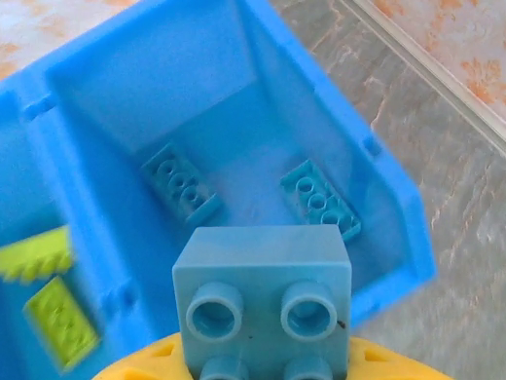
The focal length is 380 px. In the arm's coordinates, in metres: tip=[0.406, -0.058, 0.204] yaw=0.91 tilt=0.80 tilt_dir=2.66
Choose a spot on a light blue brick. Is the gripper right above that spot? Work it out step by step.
Light blue brick: at (262, 277)
Going straight down, the gripper lands at: (329, 350)
Error right in the image ≈ 0.003 m
Error up in the image ≈ 0.015 m
Image right, in the arm's axes = (cos(yaw), sin(yaw)) = (cos(0.91), sin(0.91)) = (0.614, 0.790)
Image up, in the arm's axes = (-sin(yaw), cos(yaw)) = (-0.790, 0.614)
Move = error right * image right + error up * image up = 0.003 * (0.614, 0.790) + 0.015 * (-0.790, 0.614) = (-0.010, 0.012) m
New position = tip + move = (0.406, -0.058) + (-0.010, 0.012) = (0.396, -0.046) m
Distance to move = sqrt((-0.010)^2 + 0.012^2) = 0.016 m
Lined up (within 0.02 m)? 0.016 < 0.02, so yes
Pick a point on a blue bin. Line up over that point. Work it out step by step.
Blue bin: at (393, 209)
Going straight down, the gripper lands at: (329, 350)
Error right in the image ≈ 0.041 m
Error up in the image ≈ 0.070 m
Image right, in the arm's axes = (cos(yaw), sin(yaw)) = (cos(0.91), sin(0.91)) = (0.614, 0.790)
Image up, in the arm's axes = (-sin(yaw), cos(yaw)) = (-0.790, 0.614)
Move = error right * image right + error up * image up = 0.041 * (0.614, 0.790) + 0.070 * (-0.790, 0.614) = (-0.030, 0.075) m
New position = tip + move = (0.406, -0.058) + (-0.030, 0.075) = (0.376, 0.017) m
Distance to move = sqrt((-0.030)^2 + 0.075^2) = 0.081 m
Lined up before moving (within 0.02 m)? 0.081 >= 0.02, so no
